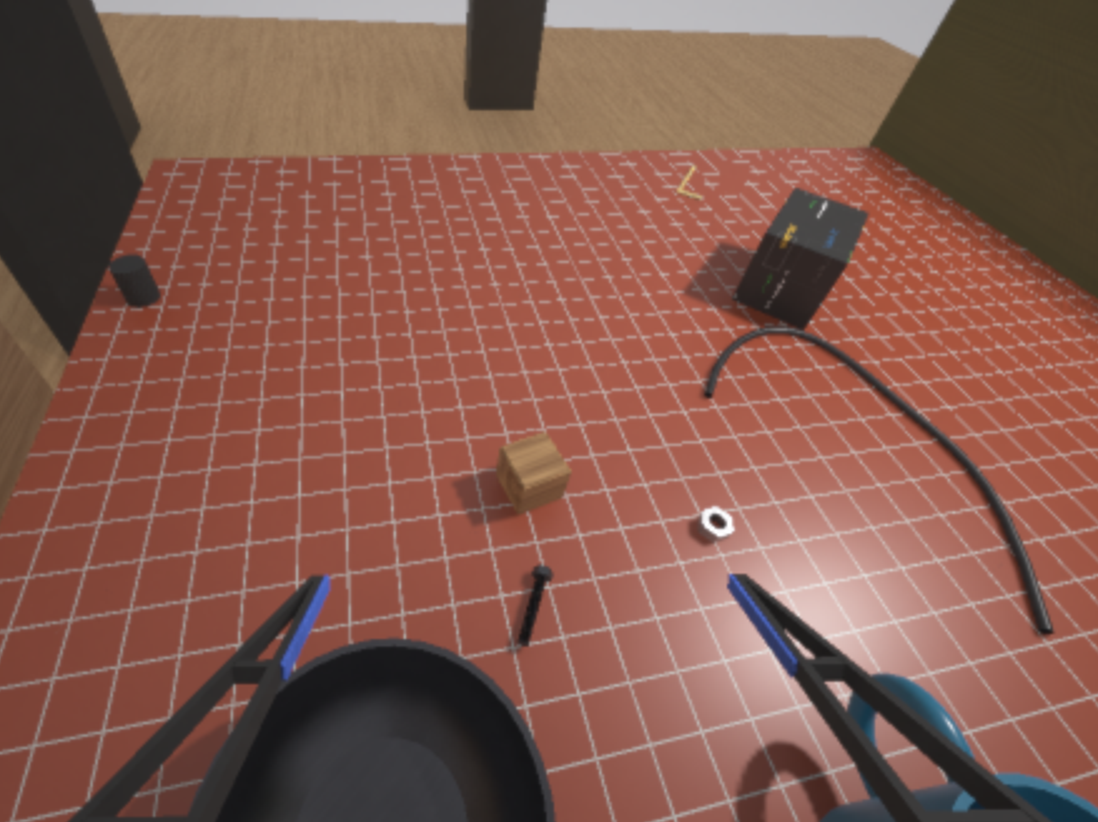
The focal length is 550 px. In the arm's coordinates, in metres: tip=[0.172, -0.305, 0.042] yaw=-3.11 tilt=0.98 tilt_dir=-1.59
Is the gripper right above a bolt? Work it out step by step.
Bolt: at (535, 600)
Where the gripper would land if lowered vertically: (496, 687)
Gap right in the picture ≈ 0.022 m
Gap up in the picture ≈ 0.046 m
Picture right, in the arm's axes = (cos(yaw), sin(yaw)) = (cos(-3.11), sin(-3.11)) = (-1.000, -0.032)
Picture up, in the arm's axes = (-sin(yaw), cos(yaw)) = (0.032, -1.000)
Move = gap right × picture right + gap up × picture up = 0.022 × (-1.000, -0.032) + 0.046 × (0.032, -1.000) = (-0.021, -0.047) m
Goal = tip + move = (0.172, -0.305) + (-0.021, -0.047) = (0.151, -0.352) m
Distance to move = √((-0.021)² + (-0.047)²) = 0.051 m
Lined up (within 0.02 m)? 0.051 ≥ 0.02, so no
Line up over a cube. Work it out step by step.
Cube: at (532, 472)
Where the gripper would land if lowered vertically: (496, 687)
Gap right in the picture ≈ 0.022 m
Gap up in the picture ≈ 0.105 m
Picture right, in the arm's axes = (cos(yaw), sin(yaw)) = (cos(-3.11), sin(-3.11)) = (-1.000, -0.032)
Picture up, in the arm's axes = (-sin(yaw), cos(yaw)) = (0.032, -1.000)
Move = gap right × picture right + gap up × picture up = 0.022 × (-1.000, -0.032) + 0.105 × (0.032, -1.000) = (-0.019, -0.106) m
Goal = tip + move = (0.172, -0.305) + (-0.019, -0.106) = (0.153, -0.411) m
Distance to move = √((-0.019)² + (-0.106)²) = 0.108 m
Lined up to begin with (within 0.02 m)? 0.108 ≥ 0.02, so no
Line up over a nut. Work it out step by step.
Nut: at (710, 530)
Where the gripper would land if lowered vertically: (496, 687)
Gap right in the picture ≈ 0.123 m
Gap up in the picture ≈ 0.086 m
Picture right, in the arm's axes = (cos(yaw), sin(yaw)) = (cos(-3.11), sin(-3.11)) = (-1.000, -0.032)
Picture up, in the arm's axes = (-sin(yaw), cos(yaw)) = (0.032, -1.000)
Move = gap right × picture right + gap up × picture up = 0.123 × (-1.000, -0.032) + 0.086 × (0.032, -1.000) = (-0.120, -0.090) m
Goal = tip + move = (0.172, -0.305) + (-0.120, -0.090) = (0.052, -0.395) m
Distance to move = √((-0.120)² + (-0.090)²) = 0.150 m
Lined up to begin with (within 0.02 m)? 0.150 ≥ 0.02, so no
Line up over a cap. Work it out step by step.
Cap: at (134, 281)
Where the gripper would land if lowered vertically: (496, 687)
Gap right in the picture ≈ -0.248 m
Gap up in the picture ≈ 0.254 m
Picture right, in the arm's axes = (cos(yaw), sin(yaw)) = (cos(-3.11), sin(-3.11)) = (-1.000, -0.032)
Picture up, in the arm's axes = (-sin(yaw), cos(yaw)) = (0.032, -1.000)
Move = gap right × picture right + gap up × picture up = -0.248 × (-1.000, -0.032) + 0.254 × (0.032, -1.000) = (0.256, -0.246) m
Goal = tip + move = (0.172, -0.305) + (0.256, -0.246) = (0.428, -0.551) m
Distance to move = √(0.256² + (-0.246)²) = 0.355 m
Lined up to begin with (within 0.02 m)? 0.355 ≥ 0.02, so no
